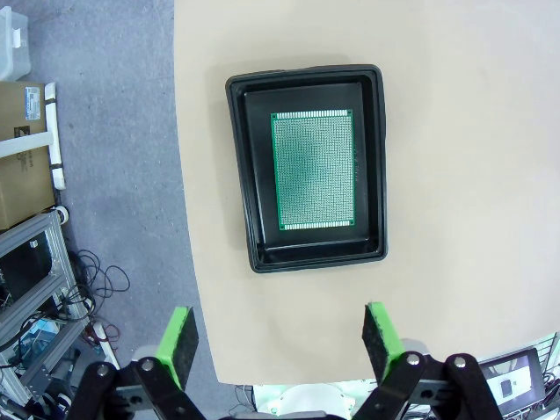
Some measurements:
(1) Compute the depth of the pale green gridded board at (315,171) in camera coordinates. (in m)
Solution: 0.312 metres
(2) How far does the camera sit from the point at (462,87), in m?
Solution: 0.282 metres
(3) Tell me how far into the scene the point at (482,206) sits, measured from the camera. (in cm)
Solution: 32.2 centimetres
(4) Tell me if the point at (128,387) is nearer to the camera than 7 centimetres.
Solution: Nope
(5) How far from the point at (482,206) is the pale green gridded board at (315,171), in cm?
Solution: 20.7 centimetres
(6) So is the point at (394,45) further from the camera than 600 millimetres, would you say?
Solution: Nope
